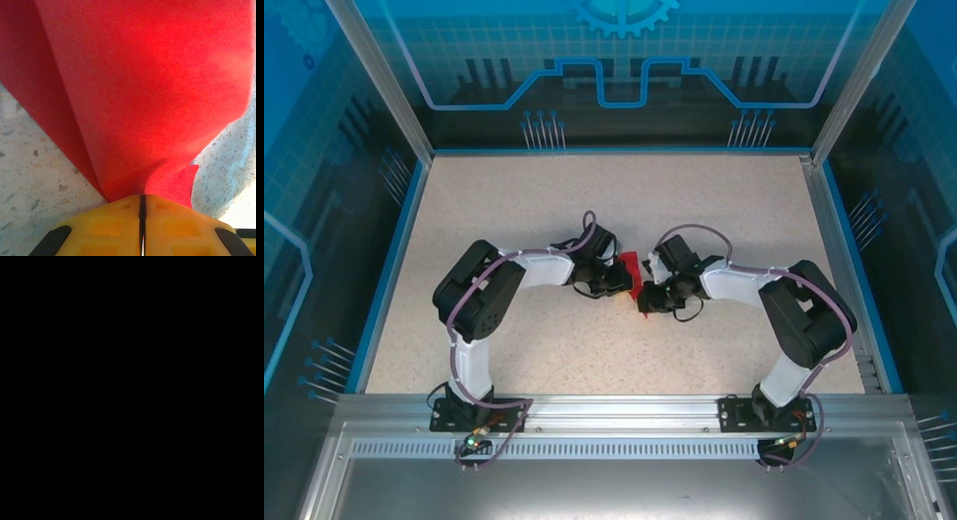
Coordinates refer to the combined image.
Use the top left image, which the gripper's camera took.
**Question:** Work out how much the end effector should move sideways and vertically to point at the paper at pixel (145, 80). Answer in m.
**Answer:** 0.001 metres to the right and 0.054 metres up, roughly.

**Question:** What forward distance along the tool axis separates the fingertips from the paper at pixel (145, 80) in m?
**Answer:** 0.007 metres ahead.

